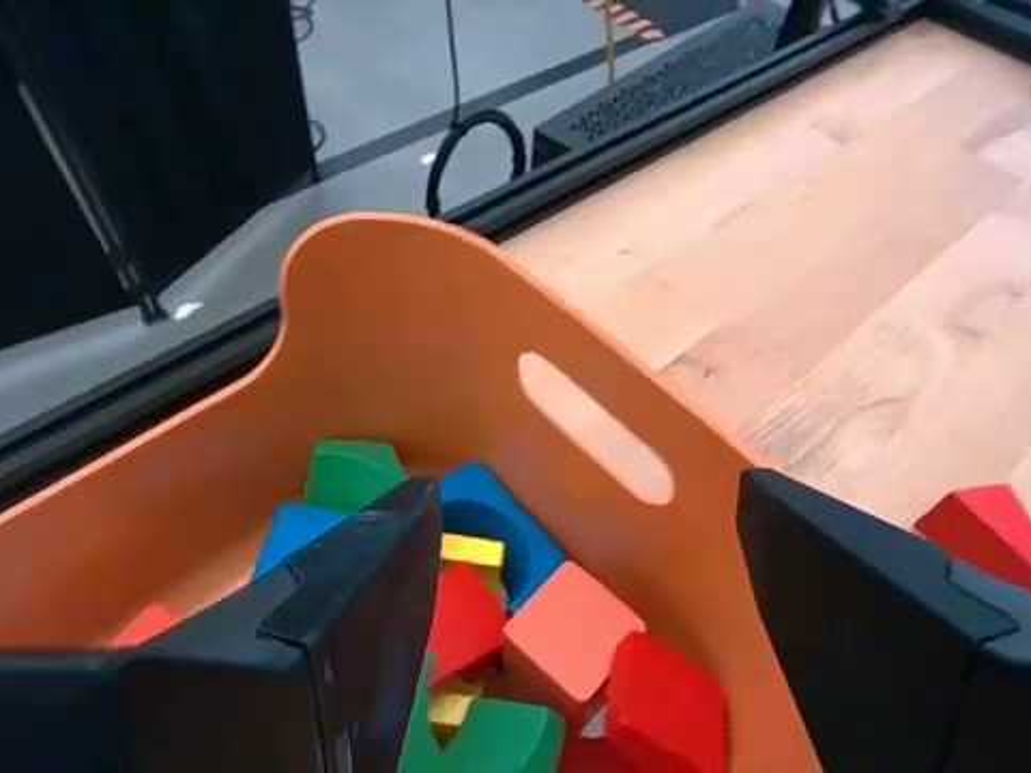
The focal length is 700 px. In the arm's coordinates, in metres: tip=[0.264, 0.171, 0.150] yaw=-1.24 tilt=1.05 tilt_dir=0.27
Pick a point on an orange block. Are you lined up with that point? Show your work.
Orange block: pixel (568, 630)
Where the gripper would land if lowered straight down: (518, 708)
Offset right in the image ≈ 0.012 m
Offset up in the image ≈ 0.018 m
Image right, in the arm's axes = (cos(yaw), sin(yaw)) = (cos(-1.24), sin(-1.24)) = (0.325, -0.946)
Image up, in the arm's axes = (-sin(yaw), cos(yaw)) = (0.946, 0.325)
Move = offset right × image right + offset up × image up = 0.012 × (0.325, -0.946) + 0.018 × (0.946, 0.325) = (0.021, -0.006) m
Goal = tip + move = (0.264, 0.171) + (0.021, -0.006) = (0.285, 0.165) m
Length of the move = √(0.021² + (-0.006)²) = 0.022 m
Lined up (within 0.02 m)? 0.022 ≥ 0.02, so no
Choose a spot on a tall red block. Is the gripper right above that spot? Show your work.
Tall red block: pixel (978, 524)
Where the gripper would land if lowered straight down: (518, 708)
Offset right in the image ≈ 0.180 m
Offset up in the image ≈ 0.076 m
Image right, in the arm's axes = (cos(yaw), sin(yaw)) = (cos(-1.24), sin(-1.24)) = (0.325, -0.946)
Image up, in the arm's axes = (-sin(yaw), cos(yaw)) = (0.946, 0.325)
Move = offset right × image right + offset up × image up = 0.180 × (0.325, -0.946) + 0.076 × (0.946, 0.325) = (0.130, -0.146) m
Goal = tip + move = (0.264, 0.171) + (0.130, -0.146) = (0.394, 0.025) m
Length of the move = √(0.130² + (-0.146)²) = 0.195 m
Lined up (within 0.02 m)? 0.195 ≥ 0.02, so no
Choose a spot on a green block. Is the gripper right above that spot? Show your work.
Green block: pixel (353, 469)
Where the gripper would land if lowered straight down: (518, 708)
Offset right in the image ≈ -0.057 m
Offset up in the image ≈ 0.079 m
Image right, in the arm's axes = (cos(yaw), sin(yaw)) = (cos(-1.24), sin(-1.24)) = (0.325, -0.946)
Image up, in the arm's axes = (-sin(yaw), cos(yaw)) = (0.946, 0.325)
Move = offset right × image right + offset up × image up = -0.057 × (0.325, -0.946) + 0.079 × (0.946, 0.325) = (0.056, 0.080) m
Goal = tip + move = (0.264, 0.171) + (0.056, 0.080) = (0.320, 0.251) m
Length of the move = √(0.056² + 0.080²) = 0.098 m
Lined up (within 0.02 m)? 0.098 ≥ 0.02, so no
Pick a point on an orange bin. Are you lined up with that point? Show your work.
Orange bin: pixel (424, 333)
Where the gripper would land if lowered straight down: (518, 708)
Offset right in the image ≈ -0.034 m
Offset up in the image ≈ 0.104 m
Image right, in the arm's axes = (cos(yaw), sin(yaw)) = (cos(-1.24), sin(-1.24)) = (0.325, -0.946)
Image up, in the arm's axes = (-sin(yaw), cos(yaw)) = (0.946, 0.325)
Move = offset right × image right + offset up × image up = -0.034 × (0.325, -0.946) + 0.104 × (0.946, 0.325) = (0.087, 0.066) m
Goal = tip + move = (0.264, 0.171) + (0.087, 0.066) = (0.351, 0.237) m
Length of the move = √(0.087² + 0.066²) = 0.109 m
Lined up (within 0.02 m)? 0.109 ≥ 0.02, so no
